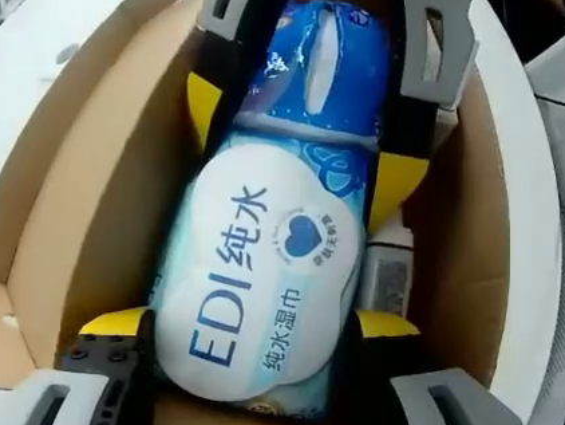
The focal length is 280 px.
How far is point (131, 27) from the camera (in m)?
0.24
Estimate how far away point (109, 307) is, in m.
0.10
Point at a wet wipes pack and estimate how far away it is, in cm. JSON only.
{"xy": [256, 282], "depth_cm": 10.0}
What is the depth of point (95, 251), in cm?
9.7
